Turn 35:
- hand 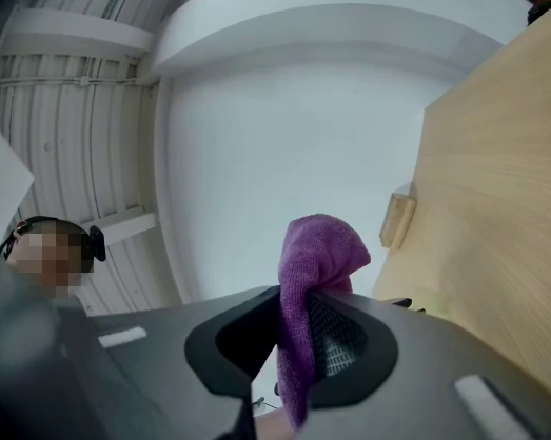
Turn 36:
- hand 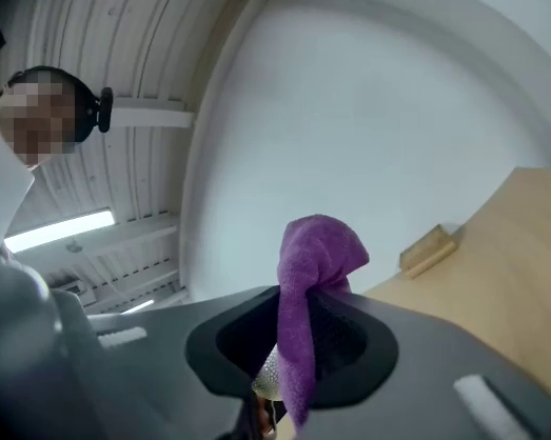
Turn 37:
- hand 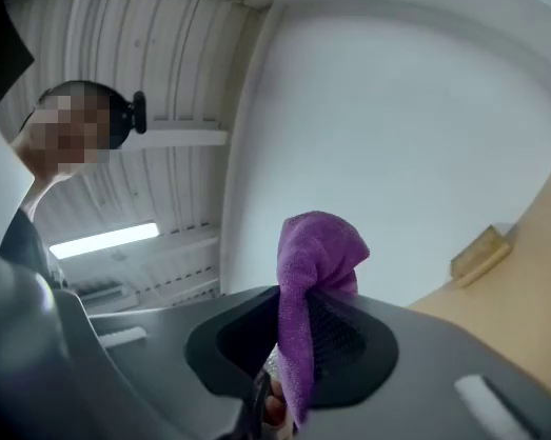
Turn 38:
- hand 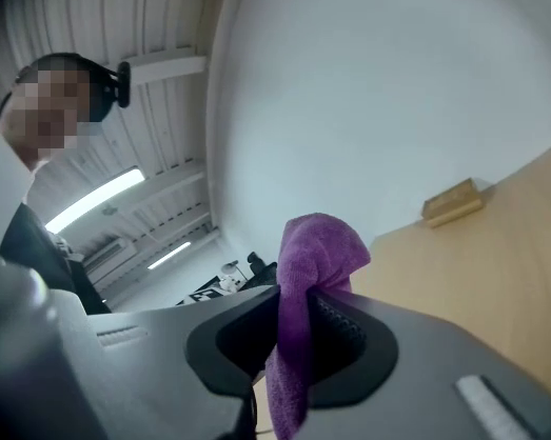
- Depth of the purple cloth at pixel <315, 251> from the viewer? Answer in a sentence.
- The depth is 4.0in.
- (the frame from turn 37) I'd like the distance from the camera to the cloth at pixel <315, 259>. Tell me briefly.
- Looks like 4.0in.
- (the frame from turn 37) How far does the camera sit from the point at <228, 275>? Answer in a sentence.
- Its depth is about 110.0in.
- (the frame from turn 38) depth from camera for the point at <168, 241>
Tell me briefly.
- Looks like 129.4in.
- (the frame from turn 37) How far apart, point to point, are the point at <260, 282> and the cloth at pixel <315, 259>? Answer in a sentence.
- The distance is about 72.2in.
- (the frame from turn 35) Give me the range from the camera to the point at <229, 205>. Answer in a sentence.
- The depth is 40.0in.
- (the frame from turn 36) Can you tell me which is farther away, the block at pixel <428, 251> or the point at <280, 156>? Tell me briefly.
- Looks like the point at <280, 156>.
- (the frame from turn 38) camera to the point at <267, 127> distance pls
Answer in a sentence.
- It's roughly 38.6in from the lens.
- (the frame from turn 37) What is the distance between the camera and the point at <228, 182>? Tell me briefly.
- About 62.6in from the camera.
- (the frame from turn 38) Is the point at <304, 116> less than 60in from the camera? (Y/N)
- Y
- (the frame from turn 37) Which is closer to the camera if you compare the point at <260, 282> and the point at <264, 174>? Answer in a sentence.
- The closer one is the point at <264, 174>.
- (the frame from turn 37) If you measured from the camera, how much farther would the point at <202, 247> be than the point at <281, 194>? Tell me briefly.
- Around 59.9in deeper.
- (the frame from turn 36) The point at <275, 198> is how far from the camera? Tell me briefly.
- Roughly 37.7in.
